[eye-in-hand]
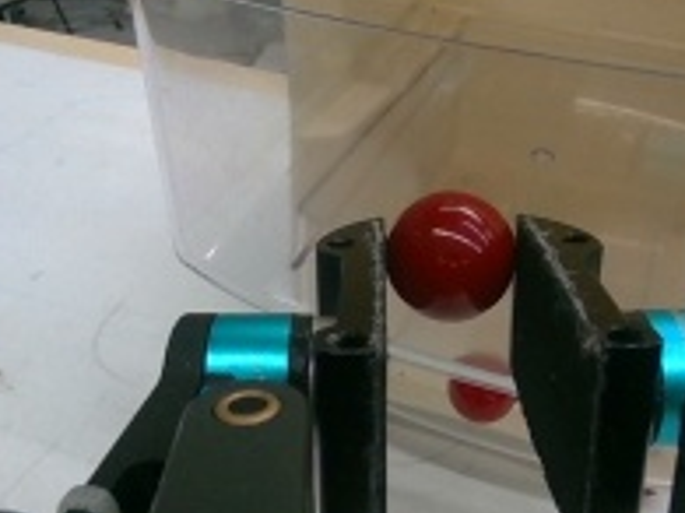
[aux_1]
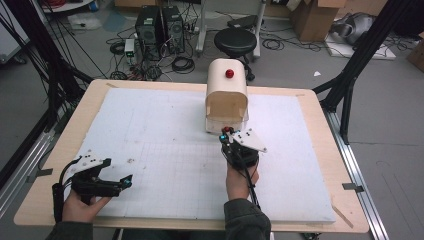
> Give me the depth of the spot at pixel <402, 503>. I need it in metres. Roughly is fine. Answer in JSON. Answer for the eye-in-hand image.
{"value_m": 0.23}
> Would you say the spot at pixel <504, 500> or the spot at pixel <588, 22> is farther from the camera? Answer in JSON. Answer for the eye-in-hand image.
{"value": "spot at pixel <588, 22>"}
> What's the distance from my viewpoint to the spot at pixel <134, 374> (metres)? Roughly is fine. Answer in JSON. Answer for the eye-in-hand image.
{"value_m": 0.27}
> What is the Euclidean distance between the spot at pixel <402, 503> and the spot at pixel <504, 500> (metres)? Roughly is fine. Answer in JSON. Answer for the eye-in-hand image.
{"value_m": 0.03}
